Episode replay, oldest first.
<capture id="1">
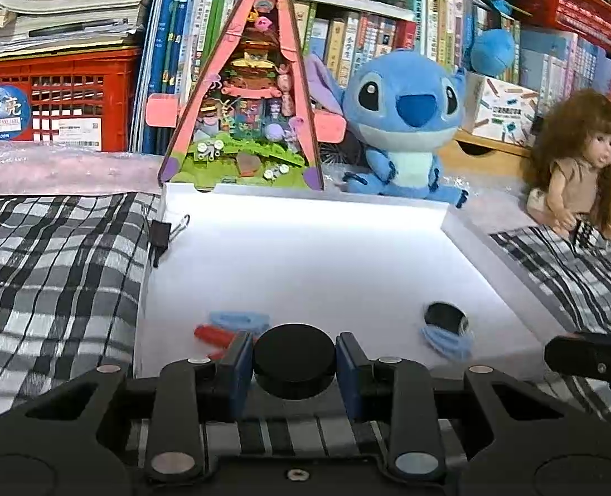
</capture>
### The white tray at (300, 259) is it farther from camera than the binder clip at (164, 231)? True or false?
true

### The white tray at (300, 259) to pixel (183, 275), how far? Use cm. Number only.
9.8

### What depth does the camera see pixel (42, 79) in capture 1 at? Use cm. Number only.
41.0

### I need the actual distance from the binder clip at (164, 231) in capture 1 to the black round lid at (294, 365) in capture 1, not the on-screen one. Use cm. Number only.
19.3

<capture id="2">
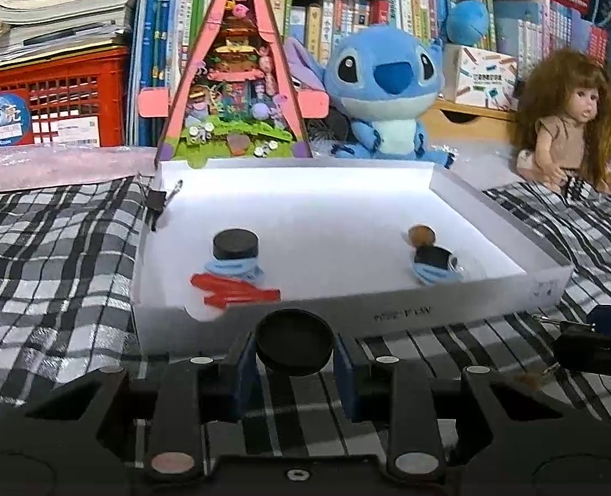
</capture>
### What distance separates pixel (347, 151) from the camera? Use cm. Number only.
49.4

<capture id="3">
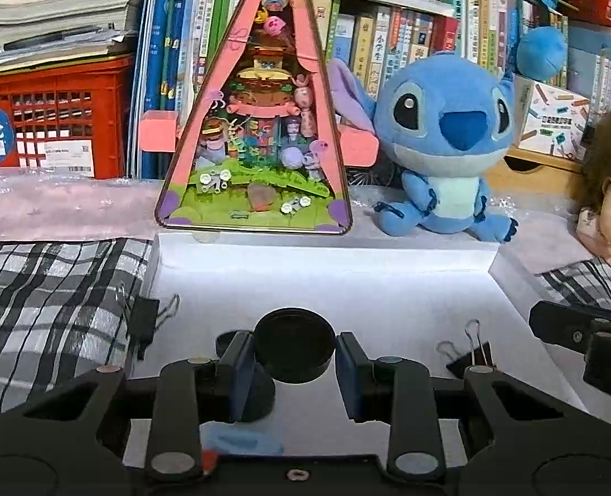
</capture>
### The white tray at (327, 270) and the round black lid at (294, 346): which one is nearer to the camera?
round black lid

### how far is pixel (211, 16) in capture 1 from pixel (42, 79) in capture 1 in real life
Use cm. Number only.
22.8

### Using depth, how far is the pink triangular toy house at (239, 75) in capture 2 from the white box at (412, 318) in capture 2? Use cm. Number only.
33.4

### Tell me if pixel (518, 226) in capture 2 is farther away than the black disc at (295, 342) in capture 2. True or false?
true

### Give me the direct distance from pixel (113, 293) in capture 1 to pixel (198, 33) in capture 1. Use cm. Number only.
35.2

